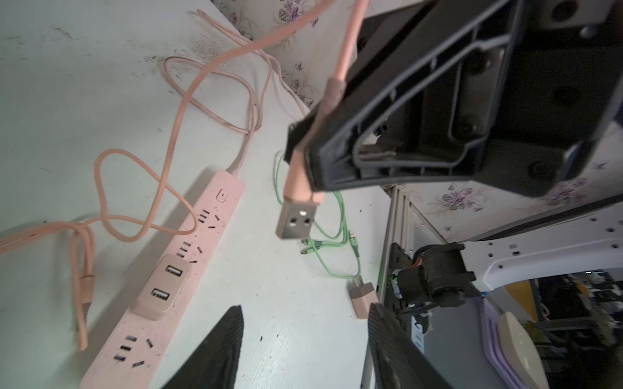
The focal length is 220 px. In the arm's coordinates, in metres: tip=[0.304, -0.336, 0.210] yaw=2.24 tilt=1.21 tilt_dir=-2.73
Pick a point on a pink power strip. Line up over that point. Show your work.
Pink power strip: at (126, 362)
Where the gripper would land: (199, 348)
Error right in the picture ≈ -0.057 m
Error up in the picture ≈ -0.012 m
Picture right, in the arm's axes = (cos(yaw), sin(yaw)) = (cos(2.24), sin(2.24)) = (-0.620, 0.784)
Picture up, in the arm's axes = (-sin(yaw), cos(yaw)) = (-0.784, -0.620)
Move = error right * picture right + error up * picture up = -0.057 * (-0.620, 0.784) + (-0.012) * (-0.784, -0.620) = (0.045, -0.037) m
Goal = tip + move = (0.304, -0.336) + (0.045, -0.037) = (0.349, -0.373) m
Distance to move = sqrt(0.045^2 + (-0.037)^2) = 0.058 m
Lined up before the move (within 0.02 m)? 0.058 >= 0.02, so no
